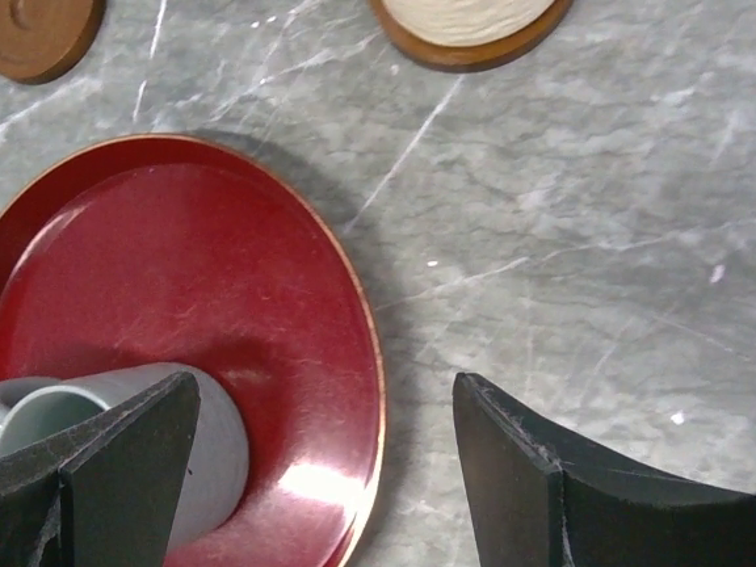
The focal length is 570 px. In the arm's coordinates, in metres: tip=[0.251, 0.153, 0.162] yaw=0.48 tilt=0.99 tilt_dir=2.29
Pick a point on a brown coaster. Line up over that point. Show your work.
Brown coaster: at (32, 33)
Going straight down, the gripper lands at: (438, 369)
Gap right in the picture ≈ -0.268 m
Gap up in the picture ≈ 0.223 m
Picture right, in the arm's axes = (cos(yaw), sin(yaw)) = (cos(0.48), sin(0.48)) = (0.887, 0.462)
Picture up, in the arm's axes = (-sin(yaw), cos(yaw)) = (-0.462, 0.887)
Move = gap right × picture right + gap up × picture up = -0.268 × (0.887, 0.462) + 0.223 × (-0.462, 0.887) = (-0.341, 0.074) m
Target = tip + move = (0.251, 0.153) + (-0.341, 0.074) = (-0.090, 0.227) m
Length of the move = √((-0.341)² + 0.074²) = 0.349 m
Already lined up (within 0.02 m)? 0.349 ≥ 0.02, so no
